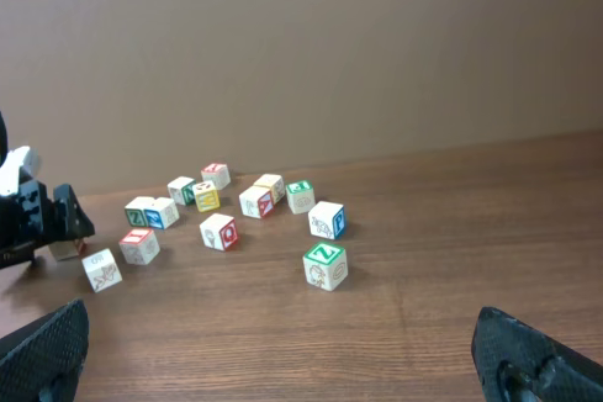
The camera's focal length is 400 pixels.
With only leftward moves allowed in the camera's view, which of the plain engraved cube at (324, 258) or the pale cube at (217, 228) should be moved to close the gap between them?
the plain engraved cube
Two claims: the plain engraved cube at (324, 258) is to the left of the pale cube at (217, 228), or the plain engraved cube at (324, 258) is to the right of the pale cube at (217, 228), from the camera's view. Which direction appears in the true claim: left or right?
right
